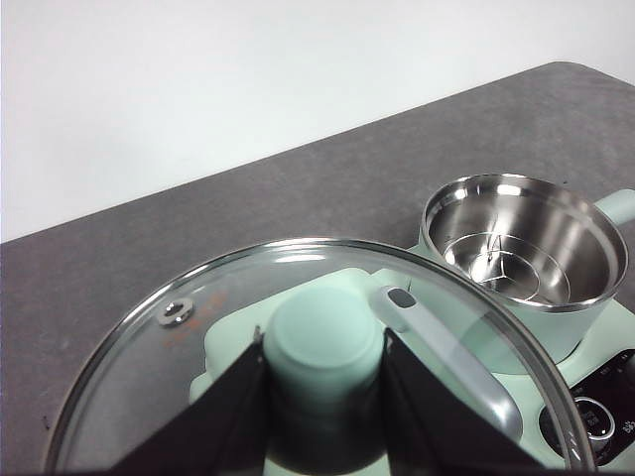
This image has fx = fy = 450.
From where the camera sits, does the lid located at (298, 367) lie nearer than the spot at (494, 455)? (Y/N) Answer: N.
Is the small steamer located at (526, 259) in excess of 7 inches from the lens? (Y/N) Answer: Y.
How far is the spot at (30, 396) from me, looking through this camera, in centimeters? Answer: Roughly 42 centimeters from the viewpoint.
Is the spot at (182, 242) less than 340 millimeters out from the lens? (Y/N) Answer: N.
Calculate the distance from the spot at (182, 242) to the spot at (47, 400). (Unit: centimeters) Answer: Just about 22 centimeters.
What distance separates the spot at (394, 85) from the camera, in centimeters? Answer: Approximately 75 centimeters.
